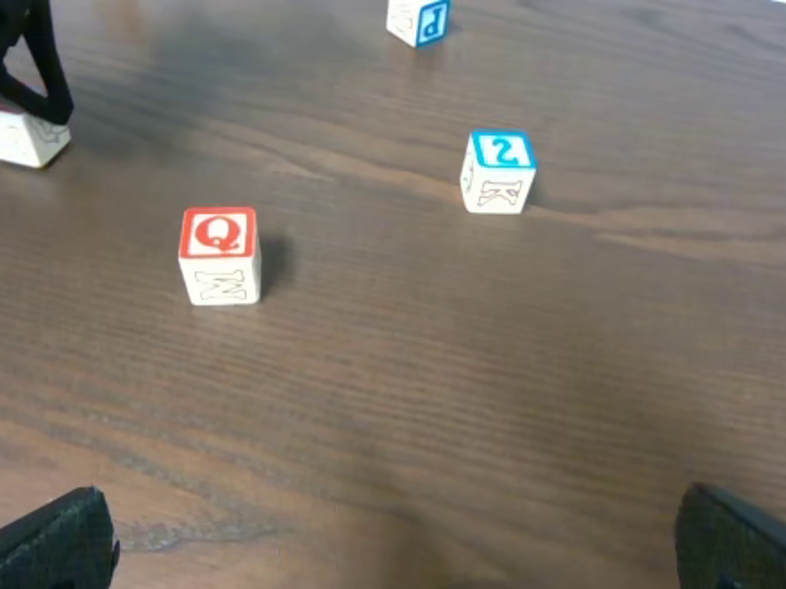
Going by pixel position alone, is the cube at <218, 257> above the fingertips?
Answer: Yes.
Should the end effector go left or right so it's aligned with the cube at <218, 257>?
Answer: Left, judging by the image.
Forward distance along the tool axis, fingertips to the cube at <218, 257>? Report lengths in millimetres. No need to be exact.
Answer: The cube at <218, 257> is 151 mm ahead.
